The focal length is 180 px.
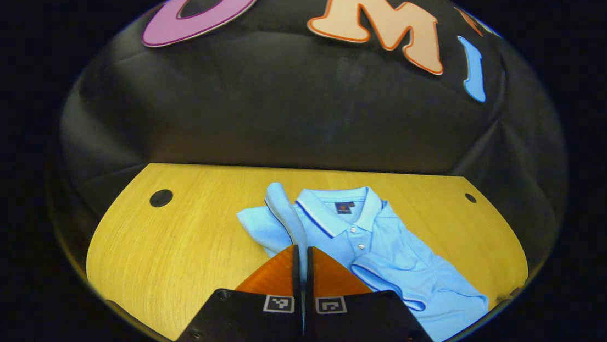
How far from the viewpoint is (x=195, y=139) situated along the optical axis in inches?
12.96

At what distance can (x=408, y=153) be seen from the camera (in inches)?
16.09

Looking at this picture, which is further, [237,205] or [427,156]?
[427,156]

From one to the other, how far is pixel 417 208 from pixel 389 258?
0.18 meters

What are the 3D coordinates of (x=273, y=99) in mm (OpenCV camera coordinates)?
(-56, -151, 300)

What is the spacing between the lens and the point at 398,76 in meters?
0.28

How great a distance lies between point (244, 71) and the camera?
0.26 m

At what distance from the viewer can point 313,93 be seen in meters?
0.30

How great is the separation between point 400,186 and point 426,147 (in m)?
0.15

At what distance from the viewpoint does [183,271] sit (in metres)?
0.15

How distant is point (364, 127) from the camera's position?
354 mm

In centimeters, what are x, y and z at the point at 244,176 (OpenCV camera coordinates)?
(-13.1, 1.4, 37.6)

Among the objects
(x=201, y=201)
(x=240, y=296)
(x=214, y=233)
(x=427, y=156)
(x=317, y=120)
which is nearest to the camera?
(x=240, y=296)

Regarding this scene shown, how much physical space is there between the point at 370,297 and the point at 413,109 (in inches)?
16.51

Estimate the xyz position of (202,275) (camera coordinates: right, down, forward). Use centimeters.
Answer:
(-13.0, 14.7, 15.7)

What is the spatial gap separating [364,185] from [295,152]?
0.18 meters

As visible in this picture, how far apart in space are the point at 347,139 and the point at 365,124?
0.06 metres

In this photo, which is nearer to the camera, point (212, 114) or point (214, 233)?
point (214, 233)

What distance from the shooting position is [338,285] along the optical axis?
0.08 meters

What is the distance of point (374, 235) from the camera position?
0.839 feet

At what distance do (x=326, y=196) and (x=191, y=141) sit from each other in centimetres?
32.2

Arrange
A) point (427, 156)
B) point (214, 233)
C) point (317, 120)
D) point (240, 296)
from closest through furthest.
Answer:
point (240, 296), point (214, 233), point (317, 120), point (427, 156)

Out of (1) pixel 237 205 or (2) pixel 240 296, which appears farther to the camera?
(1) pixel 237 205
